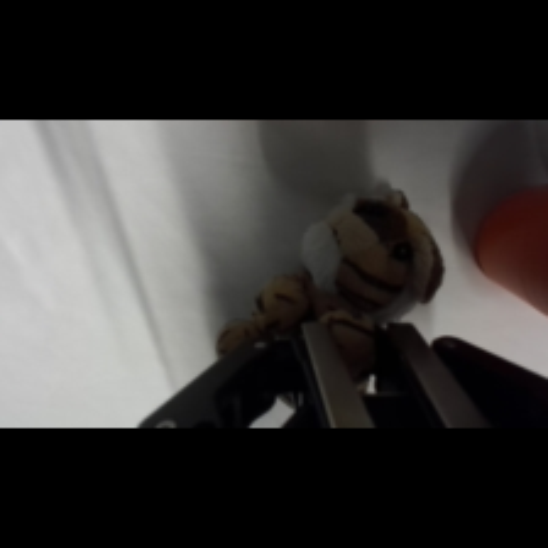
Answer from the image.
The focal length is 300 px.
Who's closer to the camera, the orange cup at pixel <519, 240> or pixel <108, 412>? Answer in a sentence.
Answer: Of the orange cup at pixel <519, 240> and pixel <108, 412>, nearest the camera position is the orange cup at pixel <519, 240>.
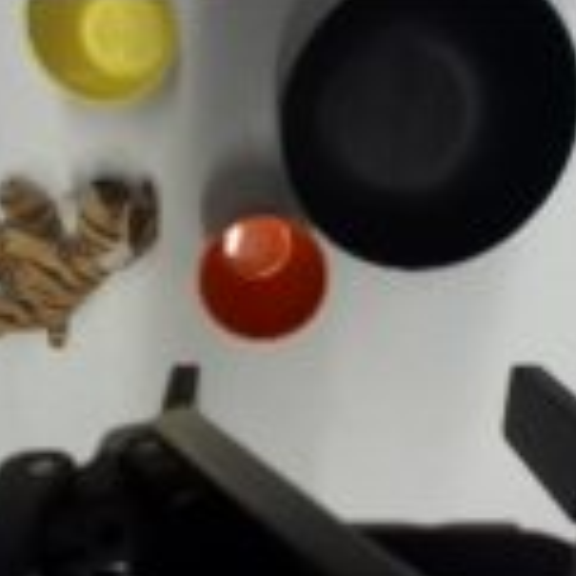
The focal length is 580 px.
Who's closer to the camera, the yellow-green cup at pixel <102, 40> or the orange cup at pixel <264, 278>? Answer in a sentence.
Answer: Of the yellow-green cup at pixel <102, 40> and the orange cup at pixel <264, 278>, nearest the camera position is the yellow-green cup.
